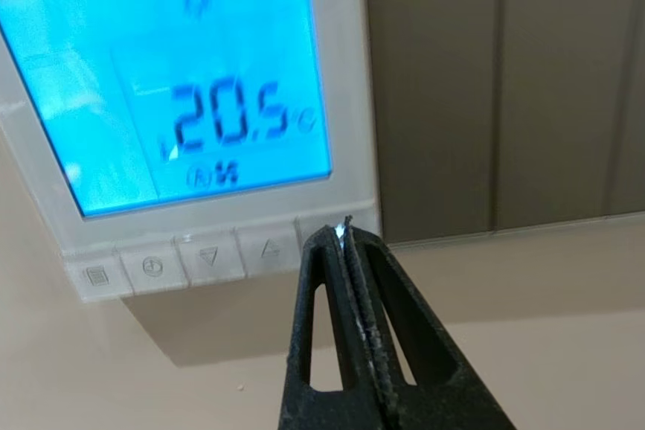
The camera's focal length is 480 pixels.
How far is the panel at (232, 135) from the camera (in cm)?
10.8
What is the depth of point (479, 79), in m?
0.10
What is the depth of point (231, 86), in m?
0.10
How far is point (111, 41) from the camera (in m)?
0.10
